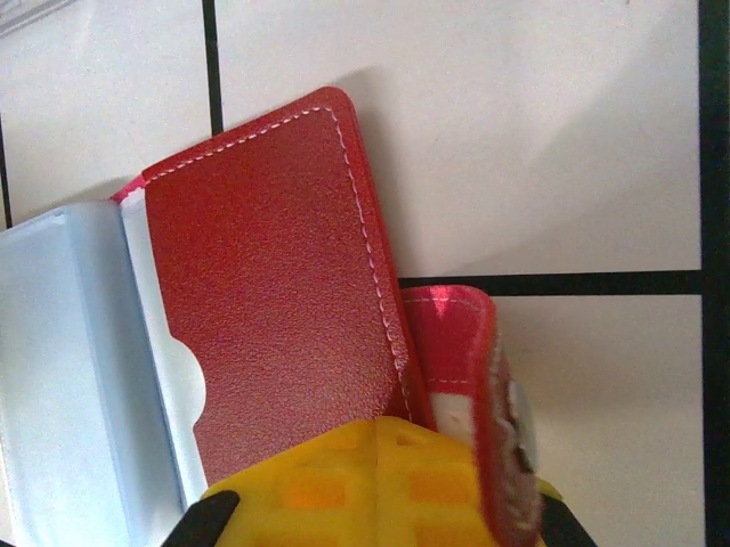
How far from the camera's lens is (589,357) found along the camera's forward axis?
0.257ft

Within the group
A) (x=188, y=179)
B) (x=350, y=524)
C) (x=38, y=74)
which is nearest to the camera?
(x=350, y=524)

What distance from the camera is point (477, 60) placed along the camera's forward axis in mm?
83

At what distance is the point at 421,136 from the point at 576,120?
0.091 feet

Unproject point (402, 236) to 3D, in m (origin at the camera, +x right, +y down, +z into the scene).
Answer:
(0.008, -0.009, 0.092)

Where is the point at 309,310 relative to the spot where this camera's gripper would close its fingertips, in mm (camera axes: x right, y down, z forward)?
(-13, -28, 1)

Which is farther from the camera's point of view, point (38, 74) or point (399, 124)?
point (38, 74)

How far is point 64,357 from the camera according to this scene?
0.12 metres

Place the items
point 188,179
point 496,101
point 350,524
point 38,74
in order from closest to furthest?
1. point 350,524
2. point 496,101
3. point 188,179
4. point 38,74

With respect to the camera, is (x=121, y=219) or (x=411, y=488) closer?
(x=411, y=488)

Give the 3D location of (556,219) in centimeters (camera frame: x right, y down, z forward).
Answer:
(3.4, -1.0, 7.9)

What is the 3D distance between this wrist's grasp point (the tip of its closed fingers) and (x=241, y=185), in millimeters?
63

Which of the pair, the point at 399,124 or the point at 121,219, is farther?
the point at 121,219

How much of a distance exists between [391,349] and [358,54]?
61 millimetres

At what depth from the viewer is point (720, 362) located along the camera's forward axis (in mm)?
70

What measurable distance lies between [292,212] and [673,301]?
0.232 feet

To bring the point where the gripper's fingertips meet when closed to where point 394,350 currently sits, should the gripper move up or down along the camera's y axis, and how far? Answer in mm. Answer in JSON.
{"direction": "up", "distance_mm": 21}

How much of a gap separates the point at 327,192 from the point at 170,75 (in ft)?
0.20

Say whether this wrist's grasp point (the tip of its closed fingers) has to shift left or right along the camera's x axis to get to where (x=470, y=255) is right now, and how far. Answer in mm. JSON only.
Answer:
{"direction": "right", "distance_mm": 18}

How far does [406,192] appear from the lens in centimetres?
9.1

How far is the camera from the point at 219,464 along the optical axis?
10.9 centimetres

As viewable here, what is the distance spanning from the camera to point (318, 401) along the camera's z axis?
0.309 feet

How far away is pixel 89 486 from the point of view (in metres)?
0.12

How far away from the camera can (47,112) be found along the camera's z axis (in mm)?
141

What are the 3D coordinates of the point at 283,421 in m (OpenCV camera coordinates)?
(-0.018, 0.031, 0.099)

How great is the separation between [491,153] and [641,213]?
27mm
